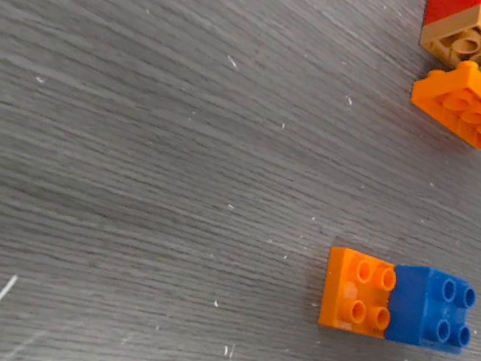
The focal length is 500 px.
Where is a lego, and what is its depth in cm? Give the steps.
Location: (357, 276)
Edge pixels: (351, 331), (367, 255)
Span in pixels = sqrt((367 - 351)**2 + (331 - 255)**2) = 78 px
True span ~ 3.1 cm
Depth = focal length * true span / span in pixels = 500 * 3.1 / 78 = 19.9 cm
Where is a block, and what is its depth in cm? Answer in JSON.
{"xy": [467, 103], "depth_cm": 24.0}
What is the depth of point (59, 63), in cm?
14.8
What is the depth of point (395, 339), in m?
0.22
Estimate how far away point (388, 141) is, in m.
0.24
